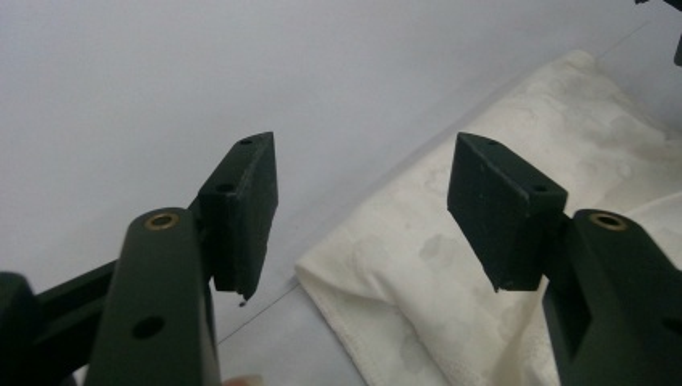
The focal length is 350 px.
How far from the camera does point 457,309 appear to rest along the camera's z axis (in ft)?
0.492

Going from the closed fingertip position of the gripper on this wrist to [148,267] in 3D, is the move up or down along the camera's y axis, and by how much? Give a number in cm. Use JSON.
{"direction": "down", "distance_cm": 1.8}

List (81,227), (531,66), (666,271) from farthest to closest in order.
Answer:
1. (531,66)
2. (81,227)
3. (666,271)

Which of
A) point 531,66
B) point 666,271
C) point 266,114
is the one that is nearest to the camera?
point 666,271

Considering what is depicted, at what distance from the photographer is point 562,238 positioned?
0.254 feet

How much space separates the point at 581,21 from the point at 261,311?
1.166 ft

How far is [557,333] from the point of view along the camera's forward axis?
0.235 ft

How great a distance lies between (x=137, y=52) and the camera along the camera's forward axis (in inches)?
7.52

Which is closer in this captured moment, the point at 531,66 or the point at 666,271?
the point at 666,271

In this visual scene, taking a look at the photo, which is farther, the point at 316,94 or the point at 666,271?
the point at 316,94

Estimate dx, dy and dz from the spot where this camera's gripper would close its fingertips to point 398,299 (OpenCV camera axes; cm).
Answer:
(2.0, 5.0, 4.1)

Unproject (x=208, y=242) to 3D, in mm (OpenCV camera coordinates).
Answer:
(-31, 11, 80)

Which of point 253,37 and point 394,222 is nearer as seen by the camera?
point 394,222

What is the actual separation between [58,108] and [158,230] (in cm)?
14.1

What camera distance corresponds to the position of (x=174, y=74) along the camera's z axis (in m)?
0.188

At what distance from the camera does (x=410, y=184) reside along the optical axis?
175mm

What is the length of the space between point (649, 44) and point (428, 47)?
22.9 centimetres

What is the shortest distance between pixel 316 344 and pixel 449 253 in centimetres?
7.4

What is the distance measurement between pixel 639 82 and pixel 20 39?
0.415 metres

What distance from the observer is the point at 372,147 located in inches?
7.36

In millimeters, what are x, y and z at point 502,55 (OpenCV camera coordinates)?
(118, -100, 252)

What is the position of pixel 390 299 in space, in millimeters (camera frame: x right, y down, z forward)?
(21, 46, 150)

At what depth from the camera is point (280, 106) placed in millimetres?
190

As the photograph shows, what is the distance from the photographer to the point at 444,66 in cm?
23.1

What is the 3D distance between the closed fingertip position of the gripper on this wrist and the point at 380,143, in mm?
86

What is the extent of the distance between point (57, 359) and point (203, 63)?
0.562 feet

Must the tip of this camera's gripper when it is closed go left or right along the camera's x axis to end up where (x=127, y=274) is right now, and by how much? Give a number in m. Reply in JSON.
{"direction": "left", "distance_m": 0.043}
